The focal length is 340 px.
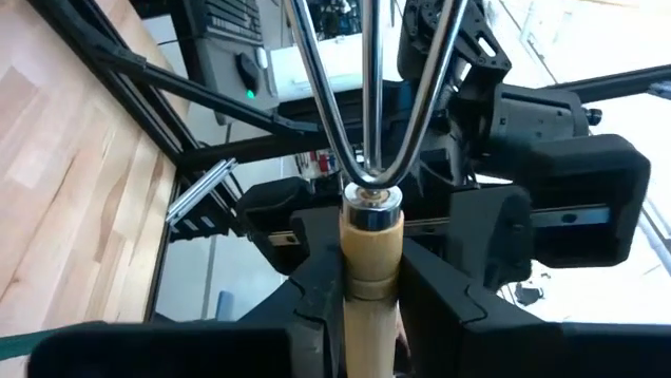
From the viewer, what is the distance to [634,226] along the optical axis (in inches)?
5.63

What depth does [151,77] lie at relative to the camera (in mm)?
456

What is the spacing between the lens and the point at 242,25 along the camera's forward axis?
0.824 m

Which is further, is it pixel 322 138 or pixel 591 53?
pixel 591 53

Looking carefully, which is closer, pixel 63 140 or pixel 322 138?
pixel 63 140

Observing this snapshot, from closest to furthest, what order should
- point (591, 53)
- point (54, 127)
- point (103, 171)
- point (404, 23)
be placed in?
point (404, 23), point (54, 127), point (103, 171), point (591, 53)

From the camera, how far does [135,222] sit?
478 mm

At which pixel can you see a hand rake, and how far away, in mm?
[369, 115], 87 mm

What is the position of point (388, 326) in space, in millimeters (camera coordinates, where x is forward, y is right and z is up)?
(103, 16, -42)

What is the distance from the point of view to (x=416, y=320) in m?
0.080

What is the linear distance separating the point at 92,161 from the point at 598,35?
12.835ft

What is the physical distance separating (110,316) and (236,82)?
1.864ft

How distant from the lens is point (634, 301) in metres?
2.408

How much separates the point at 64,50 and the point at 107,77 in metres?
0.054

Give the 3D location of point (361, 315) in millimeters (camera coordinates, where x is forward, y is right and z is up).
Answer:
(99, 8, -37)

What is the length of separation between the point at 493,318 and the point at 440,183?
0.115 metres

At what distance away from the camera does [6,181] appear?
312 millimetres

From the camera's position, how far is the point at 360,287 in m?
0.095
